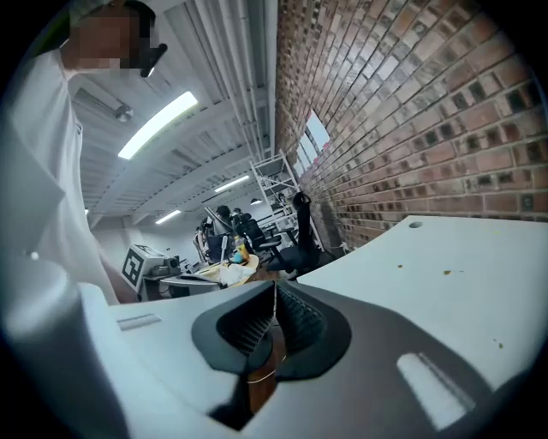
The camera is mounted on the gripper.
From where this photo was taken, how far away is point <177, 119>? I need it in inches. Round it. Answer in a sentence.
In this image, the depth of point <177, 119> is roughly 60 in.
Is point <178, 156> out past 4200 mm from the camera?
No.
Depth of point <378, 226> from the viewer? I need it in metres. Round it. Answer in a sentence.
Relative to the camera, point <378, 226> sits at a depth of 0.72 m.
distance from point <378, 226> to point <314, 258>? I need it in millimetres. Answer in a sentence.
The Euclidean distance from point <378, 226> to point <314, 258> measures 776 mm.
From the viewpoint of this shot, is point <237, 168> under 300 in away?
Yes.
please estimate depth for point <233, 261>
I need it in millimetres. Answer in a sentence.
The z-distance from the camera to point <233, 261> is 1013 mm.
